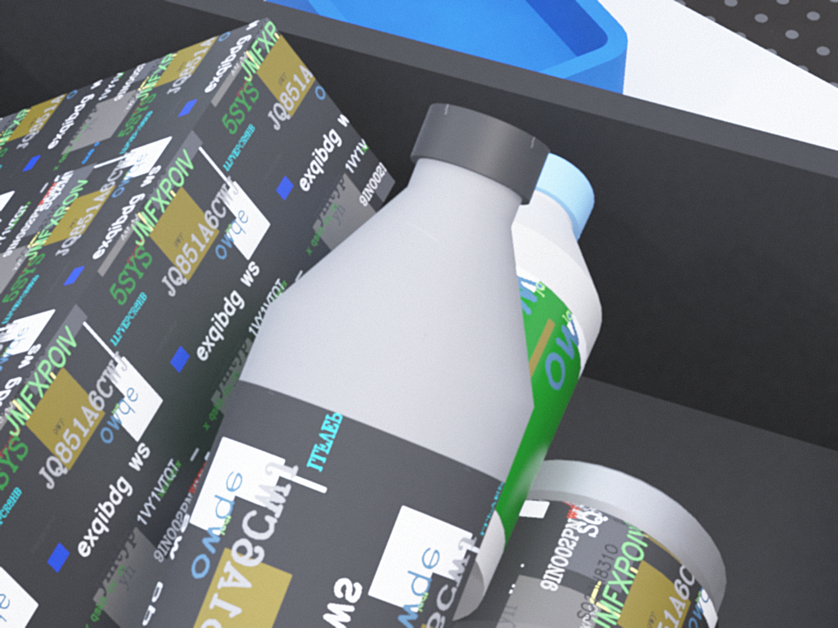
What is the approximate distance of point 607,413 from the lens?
2.366 ft

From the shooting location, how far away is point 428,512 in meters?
0.482

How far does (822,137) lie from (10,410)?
383mm

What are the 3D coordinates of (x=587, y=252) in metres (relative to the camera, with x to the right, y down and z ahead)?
(0.053, -0.019, 0.688)

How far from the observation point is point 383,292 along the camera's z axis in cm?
48.8

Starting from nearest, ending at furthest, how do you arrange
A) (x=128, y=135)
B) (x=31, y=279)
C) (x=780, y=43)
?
(x=31, y=279) < (x=128, y=135) < (x=780, y=43)

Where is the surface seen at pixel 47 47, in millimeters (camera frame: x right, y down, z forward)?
(-120, -86, 715)

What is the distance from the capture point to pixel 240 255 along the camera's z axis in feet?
1.975

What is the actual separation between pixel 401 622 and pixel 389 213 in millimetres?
93

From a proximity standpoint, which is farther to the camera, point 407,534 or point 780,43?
point 780,43

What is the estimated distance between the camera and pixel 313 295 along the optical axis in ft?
1.618

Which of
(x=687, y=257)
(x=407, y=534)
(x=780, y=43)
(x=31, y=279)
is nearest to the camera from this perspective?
(x=407, y=534)

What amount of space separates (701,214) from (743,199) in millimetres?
16

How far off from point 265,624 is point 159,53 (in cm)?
27.2

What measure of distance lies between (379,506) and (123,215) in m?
0.141

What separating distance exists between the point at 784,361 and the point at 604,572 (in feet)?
0.450

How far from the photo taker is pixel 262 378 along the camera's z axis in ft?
1.616

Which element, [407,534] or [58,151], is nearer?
[407,534]

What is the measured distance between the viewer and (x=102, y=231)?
581 mm

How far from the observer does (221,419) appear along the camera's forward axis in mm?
585

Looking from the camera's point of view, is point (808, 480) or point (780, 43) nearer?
point (808, 480)

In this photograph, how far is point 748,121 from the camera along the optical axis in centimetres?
81.8

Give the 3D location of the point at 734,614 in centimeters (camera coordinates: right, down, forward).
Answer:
(9.5, 9.1, 66.9)
